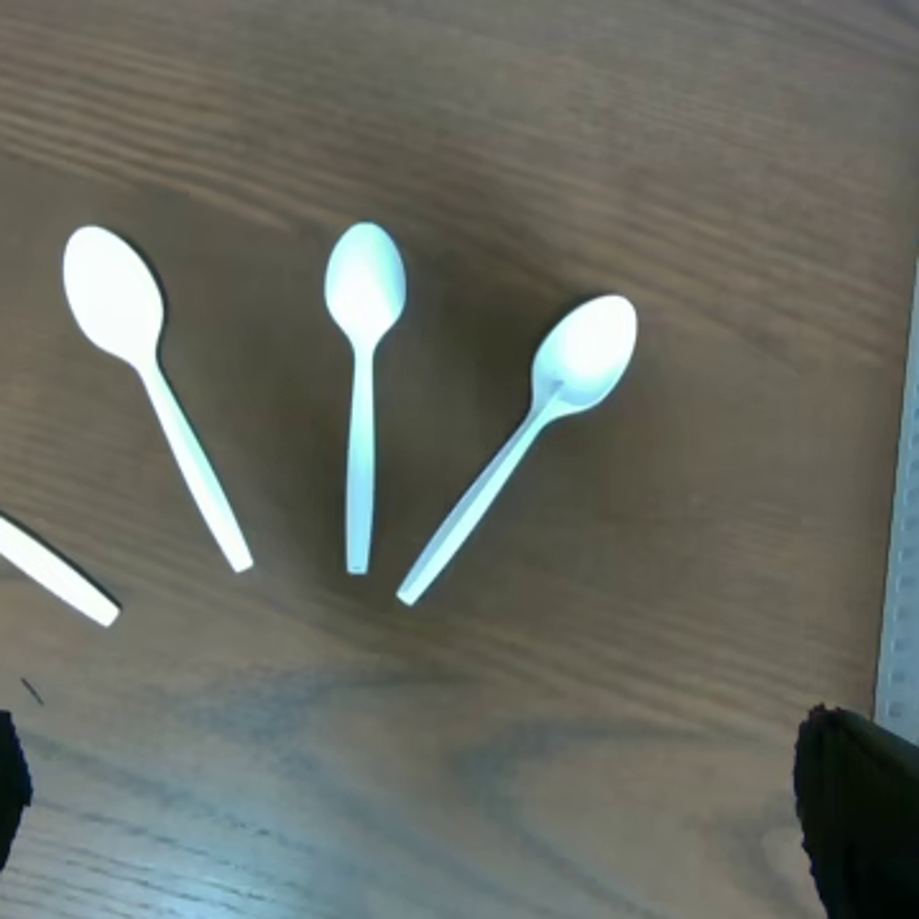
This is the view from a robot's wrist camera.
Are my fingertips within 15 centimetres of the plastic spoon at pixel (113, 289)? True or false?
false
